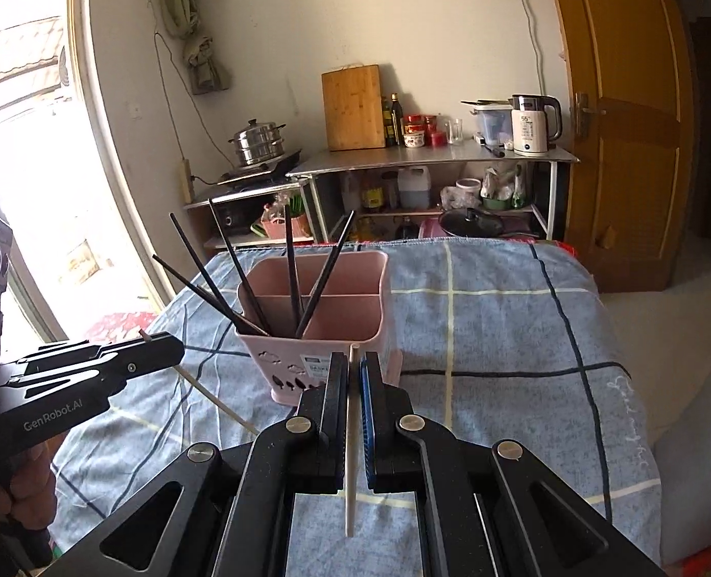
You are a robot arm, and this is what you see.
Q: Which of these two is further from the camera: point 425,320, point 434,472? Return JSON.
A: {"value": "point 425,320"}
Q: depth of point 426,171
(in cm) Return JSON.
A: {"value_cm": 143.4}
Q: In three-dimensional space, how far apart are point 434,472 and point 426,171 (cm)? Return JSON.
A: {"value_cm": 153.9}
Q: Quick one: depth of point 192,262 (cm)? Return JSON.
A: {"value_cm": 156.2}
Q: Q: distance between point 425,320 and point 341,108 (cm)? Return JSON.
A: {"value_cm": 139.2}
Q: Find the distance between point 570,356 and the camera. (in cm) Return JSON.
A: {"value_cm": 30.4}
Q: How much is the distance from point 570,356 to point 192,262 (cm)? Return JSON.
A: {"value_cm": 172.0}
